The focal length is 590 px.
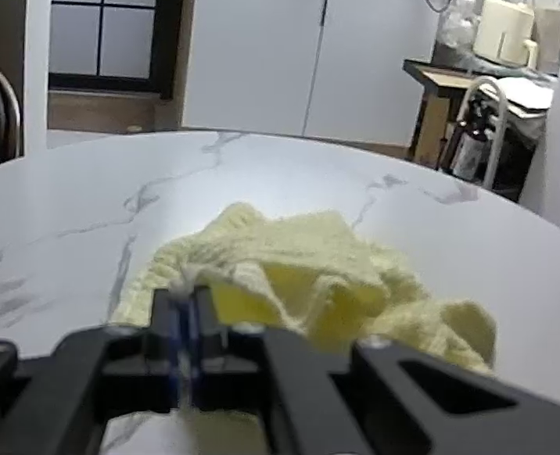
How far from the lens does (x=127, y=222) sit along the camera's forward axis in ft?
1.23

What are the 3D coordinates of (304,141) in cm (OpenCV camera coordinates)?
(2.4, -8.2, 55.8)

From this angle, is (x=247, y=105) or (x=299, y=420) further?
(x=247, y=105)

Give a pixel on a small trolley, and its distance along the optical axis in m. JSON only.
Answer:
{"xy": [486, 128], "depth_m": 1.399}

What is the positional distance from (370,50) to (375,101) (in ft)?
0.70

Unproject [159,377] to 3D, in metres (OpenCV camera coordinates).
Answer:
(-0.021, 0.027, 0.099)

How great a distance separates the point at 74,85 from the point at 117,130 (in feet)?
1.51

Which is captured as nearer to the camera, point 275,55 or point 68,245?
point 68,245

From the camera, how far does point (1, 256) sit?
1.024ft

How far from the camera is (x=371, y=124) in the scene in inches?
91.24

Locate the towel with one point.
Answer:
[306, 286]

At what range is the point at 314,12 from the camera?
202.5 centimetres

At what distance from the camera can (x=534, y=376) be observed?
31.1 centimetres

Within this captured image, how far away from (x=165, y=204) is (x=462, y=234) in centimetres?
23.6

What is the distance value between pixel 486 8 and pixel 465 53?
20.7cm

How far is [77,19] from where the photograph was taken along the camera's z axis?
2.35 meters

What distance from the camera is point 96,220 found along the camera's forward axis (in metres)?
0.37

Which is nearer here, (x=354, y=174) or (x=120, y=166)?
(x=120, y=166)

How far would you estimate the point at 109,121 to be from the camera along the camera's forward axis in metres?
2.32
